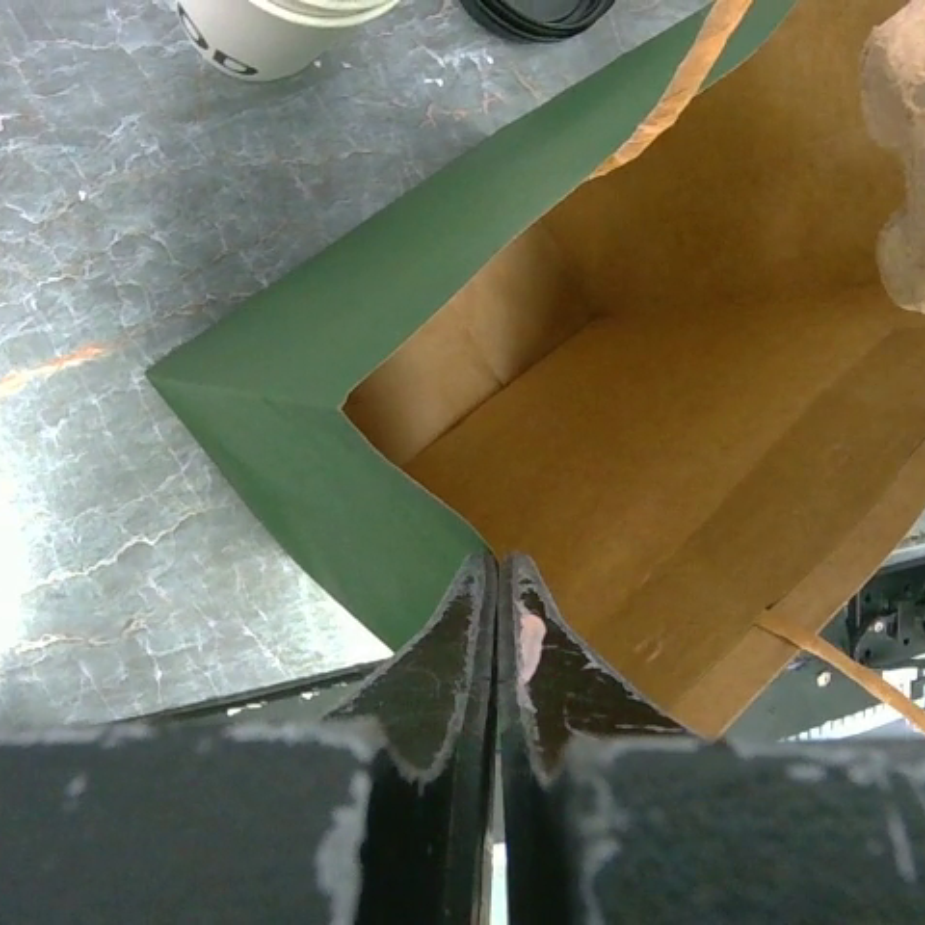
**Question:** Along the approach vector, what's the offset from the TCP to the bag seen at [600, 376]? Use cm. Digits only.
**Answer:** 18.8

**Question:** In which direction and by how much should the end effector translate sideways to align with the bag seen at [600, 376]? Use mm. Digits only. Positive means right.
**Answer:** 44

